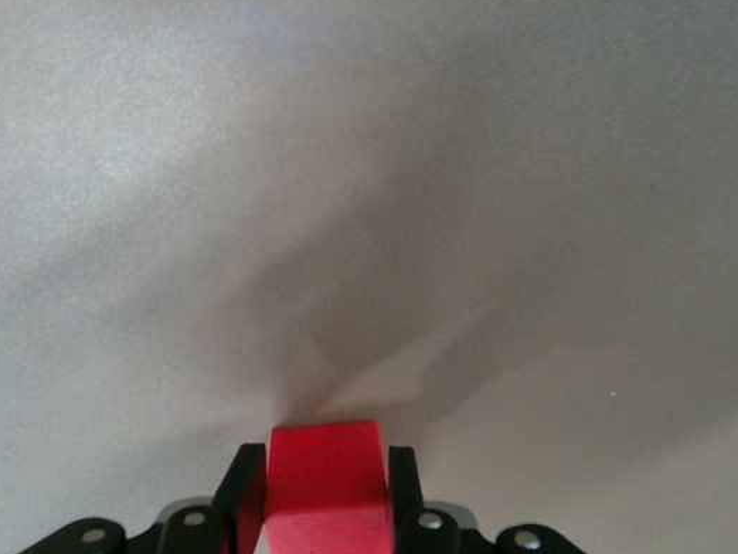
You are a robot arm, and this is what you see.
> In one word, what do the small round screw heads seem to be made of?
Metal
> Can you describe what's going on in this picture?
Two black gripper fingers at the bottom of the view are holding a red block between them. Behind it is a plain greyish surface with soft, overlapping shadows and a brighter patch at the upper left. Apart from a tiny pale speck on the right, the surface looks empty.
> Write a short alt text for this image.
A red block held between two black gripper fingers against a plain grey surface.
> Taking 7 cm as the threshold, is the red cube at 325,506 beyond it from the camera?
yes
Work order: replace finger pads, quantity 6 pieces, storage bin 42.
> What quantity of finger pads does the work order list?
The work order lists 6 pieces.
